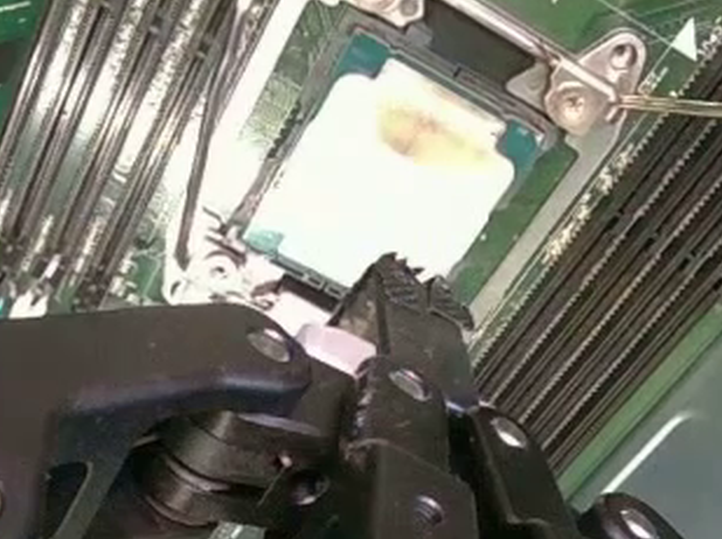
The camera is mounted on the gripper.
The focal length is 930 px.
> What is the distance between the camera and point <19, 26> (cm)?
17.7 cm
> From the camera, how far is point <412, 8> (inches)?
7.4 in
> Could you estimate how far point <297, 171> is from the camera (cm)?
19.8 cm
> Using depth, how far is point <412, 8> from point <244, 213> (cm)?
5.6 cm
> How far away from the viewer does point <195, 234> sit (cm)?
21.0 cm
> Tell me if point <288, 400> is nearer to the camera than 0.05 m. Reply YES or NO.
NO
